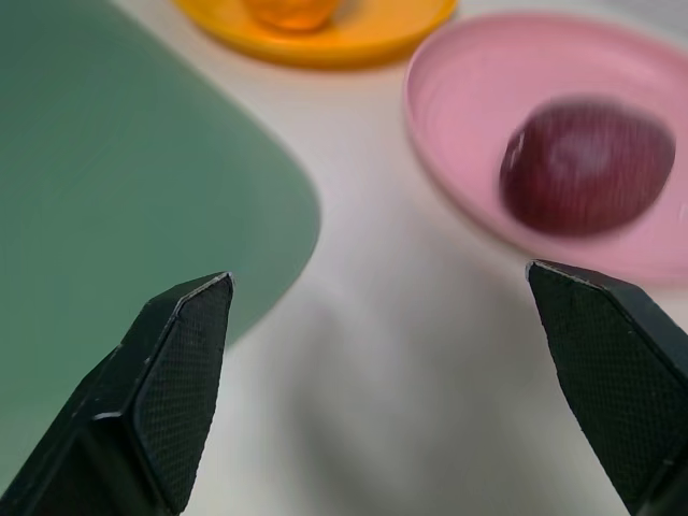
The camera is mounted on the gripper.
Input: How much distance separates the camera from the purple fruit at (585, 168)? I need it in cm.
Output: 15.8 centimetres or so.
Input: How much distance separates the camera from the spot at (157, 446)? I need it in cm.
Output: 6.2 centimetres or so.
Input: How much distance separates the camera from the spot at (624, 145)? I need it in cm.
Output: 15.7 centimetres or so.
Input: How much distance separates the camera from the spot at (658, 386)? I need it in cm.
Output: 6.2 centimetres or so.
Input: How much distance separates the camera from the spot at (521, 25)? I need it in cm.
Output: 26.1 centimetres or so.
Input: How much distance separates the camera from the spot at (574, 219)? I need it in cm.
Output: 16.8 centimetres or so.
